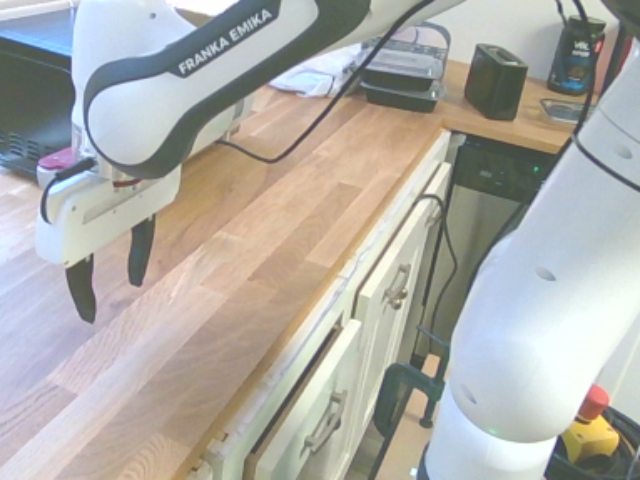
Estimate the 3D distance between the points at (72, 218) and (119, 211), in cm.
7.2
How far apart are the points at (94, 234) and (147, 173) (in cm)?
16.6
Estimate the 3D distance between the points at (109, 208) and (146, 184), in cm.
6.2
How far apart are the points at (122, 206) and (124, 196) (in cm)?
1.1
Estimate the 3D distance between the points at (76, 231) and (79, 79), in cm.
14.4
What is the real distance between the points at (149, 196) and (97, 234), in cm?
8.5
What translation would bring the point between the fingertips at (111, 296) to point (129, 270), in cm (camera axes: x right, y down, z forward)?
1.4, -2.7, 2.9
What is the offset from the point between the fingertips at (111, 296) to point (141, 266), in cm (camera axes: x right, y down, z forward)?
3.1, -3.2, 1.9
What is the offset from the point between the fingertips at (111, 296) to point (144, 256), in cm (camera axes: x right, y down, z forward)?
3.5, -4.4, 1.7
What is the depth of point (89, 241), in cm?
64.7
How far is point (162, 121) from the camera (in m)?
0.492
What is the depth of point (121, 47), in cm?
58.4
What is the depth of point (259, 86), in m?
0.474
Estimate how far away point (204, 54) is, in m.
0.472
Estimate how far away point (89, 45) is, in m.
0.587
